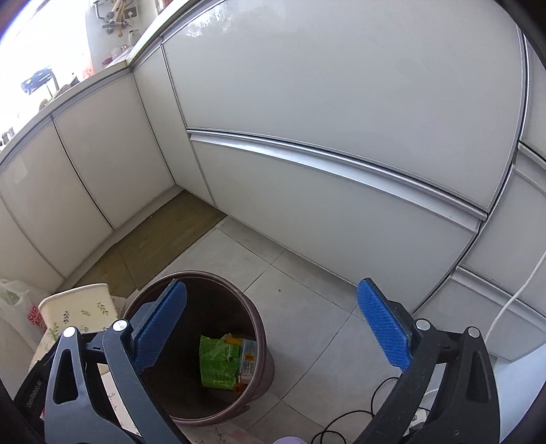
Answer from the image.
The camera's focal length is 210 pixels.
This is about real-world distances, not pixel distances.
- how far is it the point at (318, 211) to the point at (257, 73)
Round it. Write numbers in words.
- eleven inches
- Can you measure the point at (246, 102) to the point at (235, 200)? Round it. Write numbers in words.
- thirteen inches
- So how far away from us is the point at (156, 246) in this picture? Round it. Write numbers in words.
- thirty-two inches
- The point at (235, 200) and the point at (246, 102): which one is nearer to the camera?
- the point at (246, 102)
- Looking at this photo, would you say the point at (318, 211) is nearer to the camera than the point at (257, 73)? Answer yes or no.
- no
- Camera-to-point at (174, 258) range? Round it. Write numbers in words.
- thirty inches
- What distance is there between the point at (156, 246) and the point at (174, 258)? Round it. Write numbers in words.
- six inches
- What distance is the point at (389, 330) from the camera at? Round it. Write numbers in words.
- three inches
